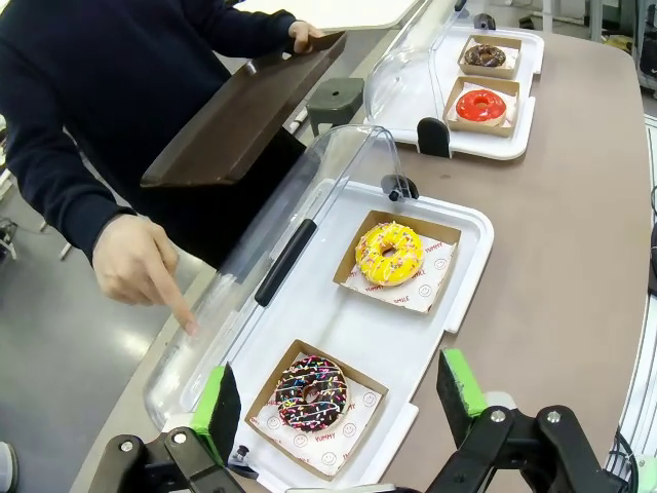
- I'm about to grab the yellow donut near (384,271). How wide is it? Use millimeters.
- 89 millimeters
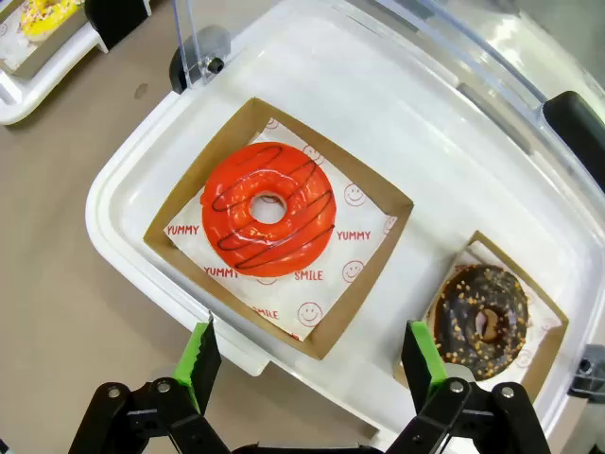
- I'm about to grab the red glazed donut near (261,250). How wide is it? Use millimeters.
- 88 millimeters
